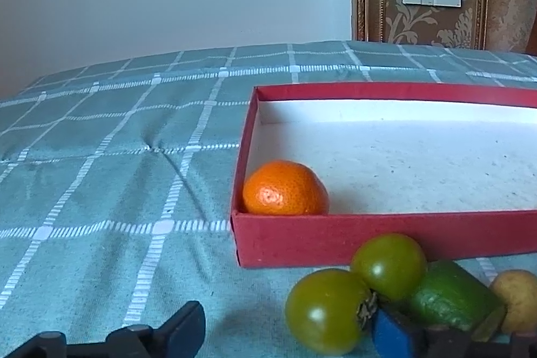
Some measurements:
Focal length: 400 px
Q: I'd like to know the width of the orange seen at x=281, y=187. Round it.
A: 4 cm
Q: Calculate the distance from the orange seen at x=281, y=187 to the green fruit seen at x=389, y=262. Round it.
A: 6 cm
